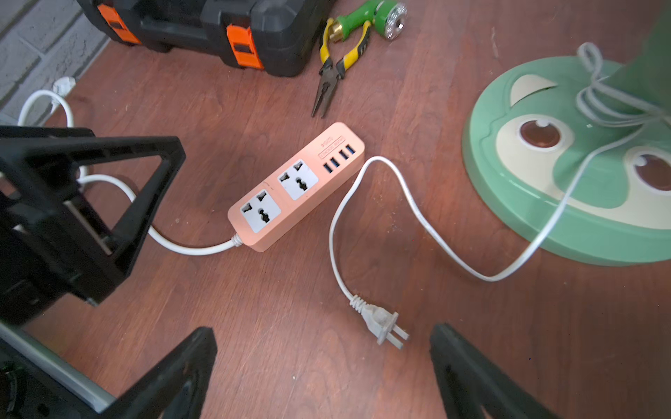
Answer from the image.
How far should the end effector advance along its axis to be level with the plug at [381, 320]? ~8.3 cm
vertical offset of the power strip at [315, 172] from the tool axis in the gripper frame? Up by 0.5 cm
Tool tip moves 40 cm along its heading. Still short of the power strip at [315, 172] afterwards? No
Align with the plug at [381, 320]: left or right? Right
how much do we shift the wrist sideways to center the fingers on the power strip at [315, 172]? Left by 1.3 cm
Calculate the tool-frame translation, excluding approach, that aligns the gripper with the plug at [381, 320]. Right by 4.8 cm, then down by 9.1 cm
